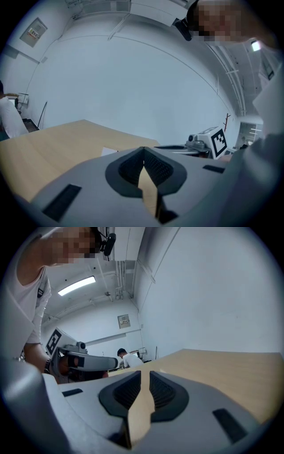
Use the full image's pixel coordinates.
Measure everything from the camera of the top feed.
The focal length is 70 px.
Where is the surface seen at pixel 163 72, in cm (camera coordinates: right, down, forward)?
(30.0, -56.1, 81.7)

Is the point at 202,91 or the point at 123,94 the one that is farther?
the point at 202,91

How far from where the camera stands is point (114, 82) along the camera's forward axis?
728 mm

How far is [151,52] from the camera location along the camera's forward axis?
76.7 centimetres

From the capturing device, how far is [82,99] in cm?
67.0

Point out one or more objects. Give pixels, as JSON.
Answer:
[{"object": "card", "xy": [109, 151]}]

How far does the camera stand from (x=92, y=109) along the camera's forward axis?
0.707m

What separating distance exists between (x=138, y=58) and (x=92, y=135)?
3.399ft

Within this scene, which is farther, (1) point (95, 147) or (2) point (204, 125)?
(2) point (204, 125)

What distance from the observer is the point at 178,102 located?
0.882 metres

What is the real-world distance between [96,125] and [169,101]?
0.956 m

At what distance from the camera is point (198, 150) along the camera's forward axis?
115 millimetres

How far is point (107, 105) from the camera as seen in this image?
73.5cm

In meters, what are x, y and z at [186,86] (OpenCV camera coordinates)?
(0.692, -0.427, 0.891)

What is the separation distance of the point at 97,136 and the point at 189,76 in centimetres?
146.3

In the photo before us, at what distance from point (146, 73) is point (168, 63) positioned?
1.309ft

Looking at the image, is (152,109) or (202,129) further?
(202,129)

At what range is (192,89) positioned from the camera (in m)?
0.915
